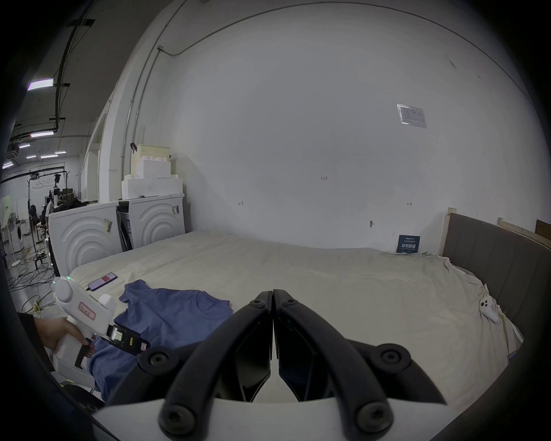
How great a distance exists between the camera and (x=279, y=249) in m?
0.989

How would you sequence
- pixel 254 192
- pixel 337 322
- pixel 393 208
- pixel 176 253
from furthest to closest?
1. pixel 254 192
2. pixel 393 208
3. pixel 176 253
4. pixel 337 322

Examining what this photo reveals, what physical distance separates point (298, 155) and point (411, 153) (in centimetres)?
79.9

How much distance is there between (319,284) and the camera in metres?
0.601

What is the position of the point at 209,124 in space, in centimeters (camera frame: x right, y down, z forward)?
(-61.8, -90.0, 127.3)

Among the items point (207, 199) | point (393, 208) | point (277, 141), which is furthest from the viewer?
point (207, 199)

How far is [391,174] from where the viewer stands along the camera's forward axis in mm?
863

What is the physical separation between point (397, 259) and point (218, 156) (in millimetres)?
1530

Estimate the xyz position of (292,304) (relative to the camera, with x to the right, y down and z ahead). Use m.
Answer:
(0.009, 0.046, 0.083)

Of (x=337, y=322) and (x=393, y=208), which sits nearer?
(x=337, y=322)

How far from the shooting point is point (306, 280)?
63.6cm

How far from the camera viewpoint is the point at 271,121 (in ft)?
3.520

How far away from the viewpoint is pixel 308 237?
1.130 metres

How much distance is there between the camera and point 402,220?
2.883 feet

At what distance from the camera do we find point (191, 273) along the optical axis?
2.111ft

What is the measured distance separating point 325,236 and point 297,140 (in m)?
0.692

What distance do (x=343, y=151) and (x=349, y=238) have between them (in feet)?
1.895

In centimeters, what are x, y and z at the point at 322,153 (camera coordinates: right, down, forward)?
(31.4, -45.0, 99.9)

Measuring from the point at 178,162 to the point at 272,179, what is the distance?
1.133m

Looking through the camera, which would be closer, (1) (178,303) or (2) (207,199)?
(1) (178,303)

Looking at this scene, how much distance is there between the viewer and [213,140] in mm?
1285

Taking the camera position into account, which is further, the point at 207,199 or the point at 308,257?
the point at 207,199

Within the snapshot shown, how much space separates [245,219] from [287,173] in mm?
496
